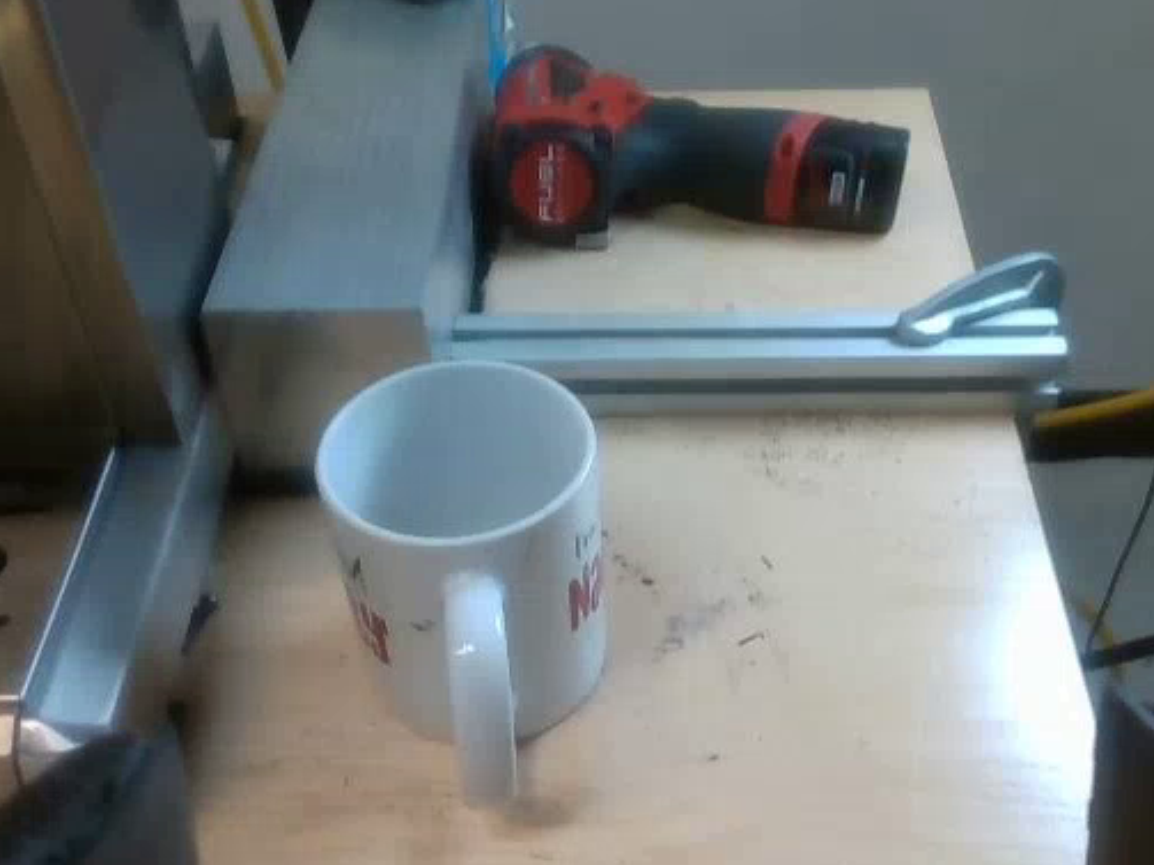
### Width across the white mug, please.
It measures about 0.078 m.

### Tell me the actual length of the white mug.
Approximately 0.125 m.

### depth of the rail
Close to 0.557 m.

